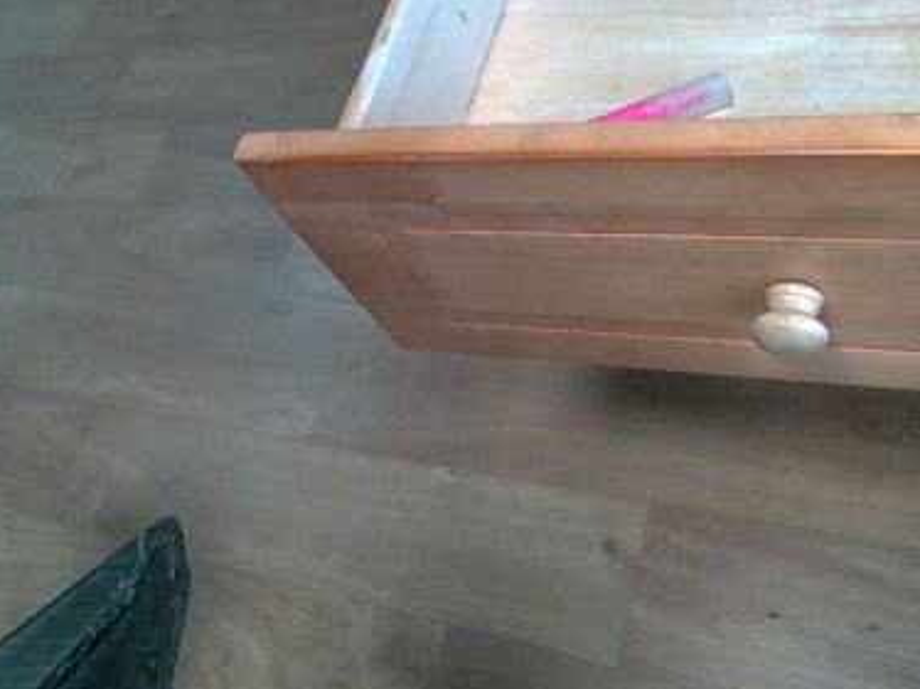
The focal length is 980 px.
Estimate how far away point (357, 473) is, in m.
0.76
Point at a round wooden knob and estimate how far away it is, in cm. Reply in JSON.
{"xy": [788, 330], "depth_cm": 31.3}
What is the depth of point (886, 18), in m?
0.41
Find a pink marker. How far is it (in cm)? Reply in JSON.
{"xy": [699, 97], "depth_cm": 40.8}
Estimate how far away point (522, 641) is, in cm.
64.6
